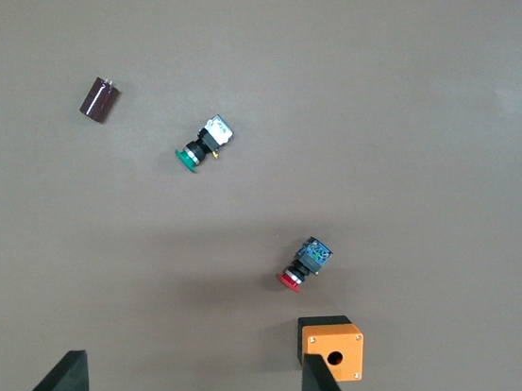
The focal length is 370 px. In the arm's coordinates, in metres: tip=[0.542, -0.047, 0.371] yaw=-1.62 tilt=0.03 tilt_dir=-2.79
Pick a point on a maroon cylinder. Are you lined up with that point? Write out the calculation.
Maroon cylinder: at (99, 101)
Spot straight below the gripper: (209, 233)
Error right in the image ≈ -0.140 m
Error up in the image ≈ 0.181 m
Image right, in the arm's axes = (cos(yaw), sin(yaw)) = (cos(-1.62), sin(-1.62)) = (-0.049, -0.999)
Image up, in the arm's axes = (-sin(yaw), cos(yaw)) = (0.999, -0.049)
Move = error right · image right + error up · image up = -0.140 · (-0.049, -0.999) + 0.181 · (0.999, -0.049) = (0.188, 0.131) m
New position = tip + move = (0.542, -0.047) + (0.188, 0.131) = (0.730, 0.084) m
Distance to move = √(0.188² + 0.131²) = 0.229 m
Lined up (within 0.02 m)? 0.229 ≥ 0.02, so no
